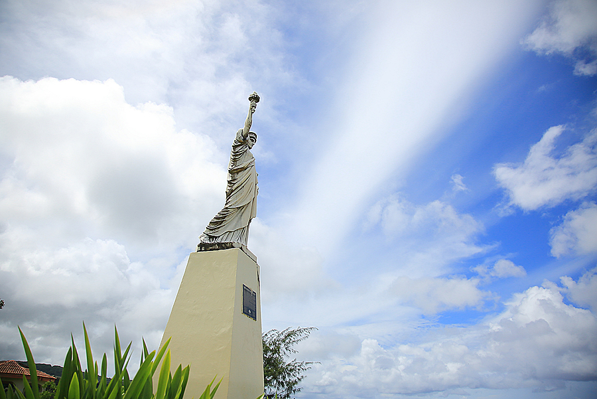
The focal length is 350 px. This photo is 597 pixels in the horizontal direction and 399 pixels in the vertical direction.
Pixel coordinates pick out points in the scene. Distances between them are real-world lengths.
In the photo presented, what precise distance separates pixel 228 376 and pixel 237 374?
0.26m

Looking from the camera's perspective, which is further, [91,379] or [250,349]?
[250,349]

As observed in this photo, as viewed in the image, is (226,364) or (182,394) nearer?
(182,394)

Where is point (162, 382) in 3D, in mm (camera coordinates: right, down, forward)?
(-1250, 1681, 3195)

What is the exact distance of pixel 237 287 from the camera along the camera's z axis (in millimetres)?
5254

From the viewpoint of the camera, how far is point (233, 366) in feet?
15.1

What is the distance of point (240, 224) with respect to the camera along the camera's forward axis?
6.20 meters

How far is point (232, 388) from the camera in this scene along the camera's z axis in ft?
14.6

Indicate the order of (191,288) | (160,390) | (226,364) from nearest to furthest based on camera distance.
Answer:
(160,390), (226,364), (191,288)

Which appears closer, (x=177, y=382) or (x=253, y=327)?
(x=177, y=382)

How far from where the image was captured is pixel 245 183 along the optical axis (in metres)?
6.52

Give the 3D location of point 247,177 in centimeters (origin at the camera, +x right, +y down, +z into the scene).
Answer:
(-96, -42, 659)

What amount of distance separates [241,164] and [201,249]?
69.6 inches

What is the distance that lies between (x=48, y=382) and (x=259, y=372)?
18411mm

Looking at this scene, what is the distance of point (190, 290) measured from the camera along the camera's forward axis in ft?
17.8

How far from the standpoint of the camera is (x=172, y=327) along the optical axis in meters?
5.12

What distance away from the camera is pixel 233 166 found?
21.7ft

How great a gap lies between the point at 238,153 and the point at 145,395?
436 centimetres

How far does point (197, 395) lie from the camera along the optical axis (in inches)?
176

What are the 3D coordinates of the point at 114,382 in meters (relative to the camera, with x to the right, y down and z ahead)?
(-1.81, 1.80, 3.40)

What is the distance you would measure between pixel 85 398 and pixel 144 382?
493 mm

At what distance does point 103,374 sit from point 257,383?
7.75ft

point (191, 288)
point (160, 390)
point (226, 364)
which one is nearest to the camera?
point (160, 390)
